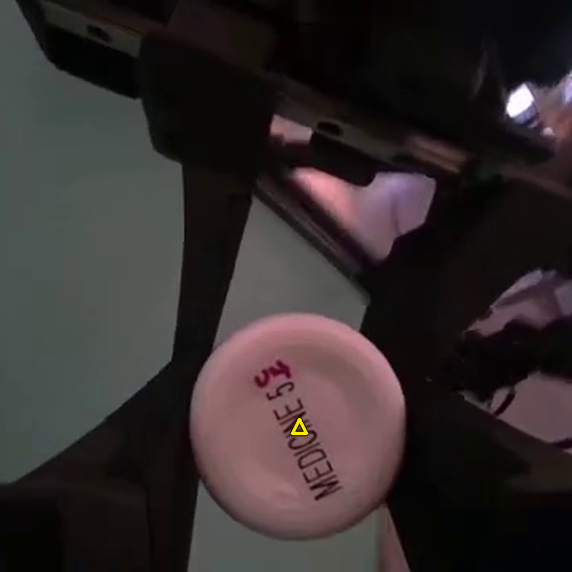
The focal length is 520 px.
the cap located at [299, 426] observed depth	7.9cm.
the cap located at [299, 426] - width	3.4cm.
